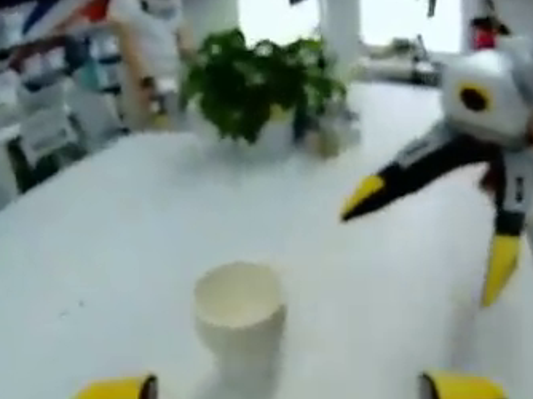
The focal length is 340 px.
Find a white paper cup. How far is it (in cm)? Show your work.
Pixel: (238, 299)
Endpoints: (197, 325), (283, 325)
Apparent size = 283 − 197 = 86 px
Actual size ≈ 6.3 cm
Distance from the camera = focal length × actual size ÷ apparent size = 340 × 6.3 ÷ 86 = 24.9 cm
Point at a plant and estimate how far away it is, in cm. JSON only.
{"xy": [241, 86], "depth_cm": 65.6}
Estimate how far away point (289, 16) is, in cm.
471.8
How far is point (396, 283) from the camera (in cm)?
41.5
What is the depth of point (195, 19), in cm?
517.5
